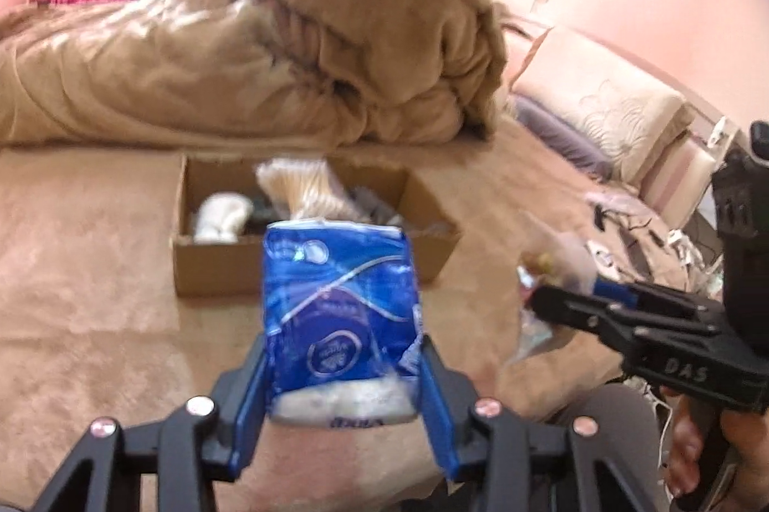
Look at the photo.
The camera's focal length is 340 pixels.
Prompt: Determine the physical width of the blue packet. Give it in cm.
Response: 5.4 centimeters

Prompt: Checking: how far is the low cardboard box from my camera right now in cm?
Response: 24.4 centimeters

